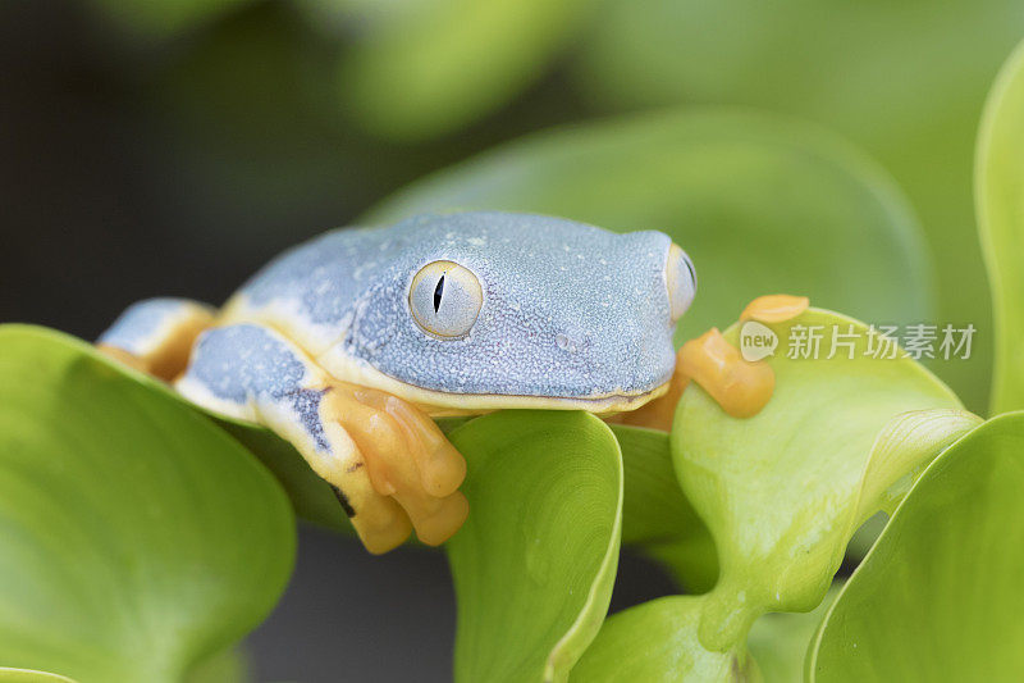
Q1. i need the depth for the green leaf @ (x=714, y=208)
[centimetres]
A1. 15 centimetres.

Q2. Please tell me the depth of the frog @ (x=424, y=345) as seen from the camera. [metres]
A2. The depth is 0.12 metres.

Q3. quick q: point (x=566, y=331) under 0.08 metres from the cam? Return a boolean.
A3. false

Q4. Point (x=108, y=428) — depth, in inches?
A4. Close to 5 inches.

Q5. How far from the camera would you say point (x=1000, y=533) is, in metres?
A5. Roughly 0.10 metres.

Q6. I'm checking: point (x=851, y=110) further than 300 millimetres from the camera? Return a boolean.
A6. false

